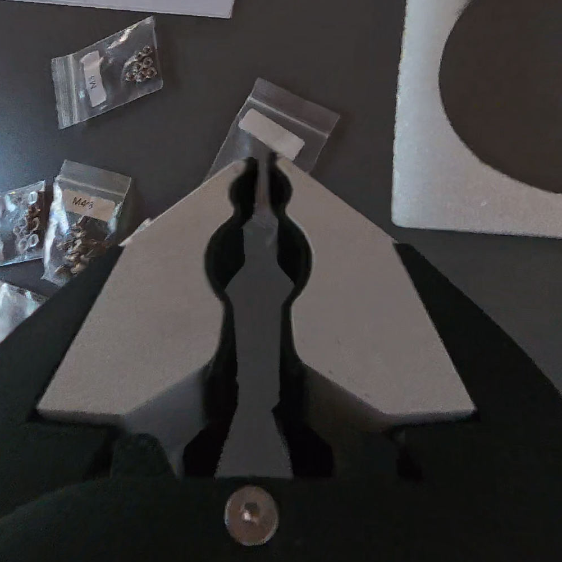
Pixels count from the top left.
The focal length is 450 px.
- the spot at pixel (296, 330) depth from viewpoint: 8.0 centimetres
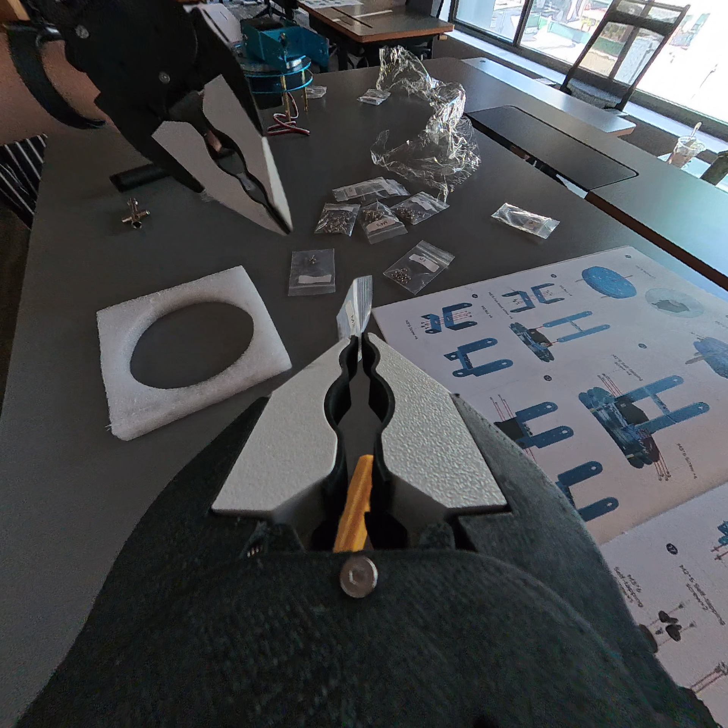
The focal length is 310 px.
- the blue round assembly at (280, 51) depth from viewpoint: 33.9 centimetres
